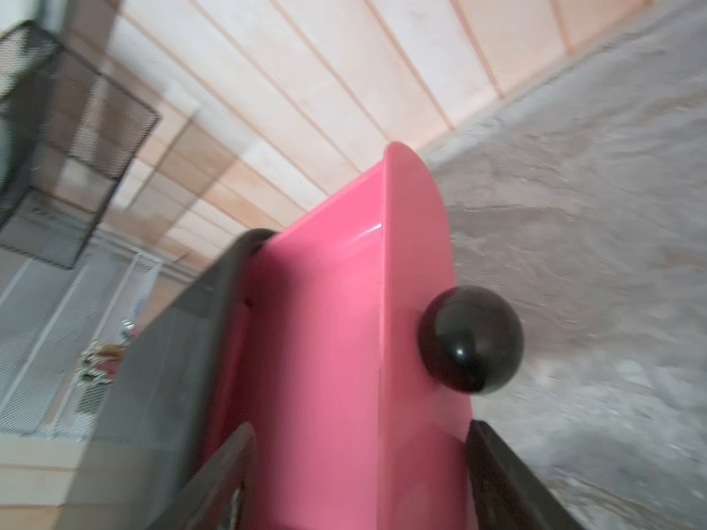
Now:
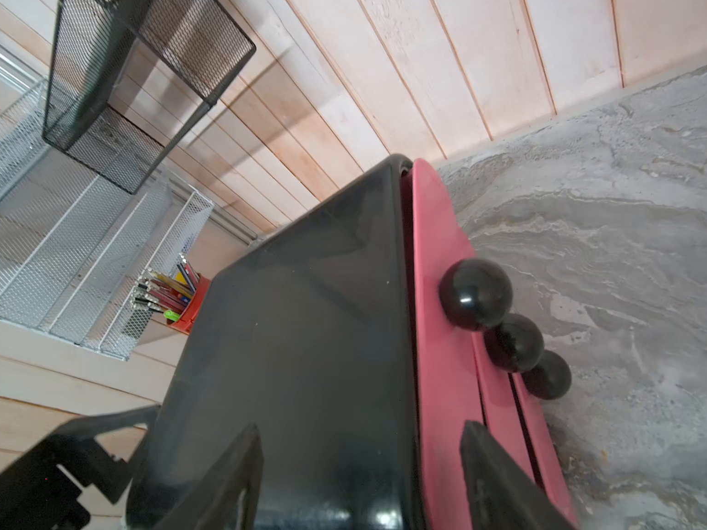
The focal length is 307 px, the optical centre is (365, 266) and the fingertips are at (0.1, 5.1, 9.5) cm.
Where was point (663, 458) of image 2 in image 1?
[543, 447]
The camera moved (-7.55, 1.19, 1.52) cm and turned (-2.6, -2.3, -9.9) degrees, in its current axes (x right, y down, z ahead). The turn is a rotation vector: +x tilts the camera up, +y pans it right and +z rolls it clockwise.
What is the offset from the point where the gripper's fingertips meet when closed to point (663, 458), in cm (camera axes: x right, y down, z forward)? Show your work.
Same point in image 1: (543, 447)
Lens distortion: small
Corrected for the turn = (543, 447) rotated by (2.6, 2.3, 9.9) degrees = (522, 461)
Shift in x = 522 - 663 = -141 px
Pixels from centre = 522 - 365 = 157 px
Depth = (focal length × move right - pixels from centre × move ahead) / shift = (307 × (-7.55) - 157 × 1.52) / (-141) = (-2317.85 - 238.64) / (-141) = -2556.49 / (-141) = 18.1 cm
Right of the camera ≈ 17.7 cm
Down from the camera ≈ 10.5 cm
From the fingertips = (right, down, depth) - fingertips = (17.7, 10.5, 18.1) - (0.1, 5.1, 9.5) = (17.6, 5.4, 8.6) cm
Is that point where the fingertips would close? no
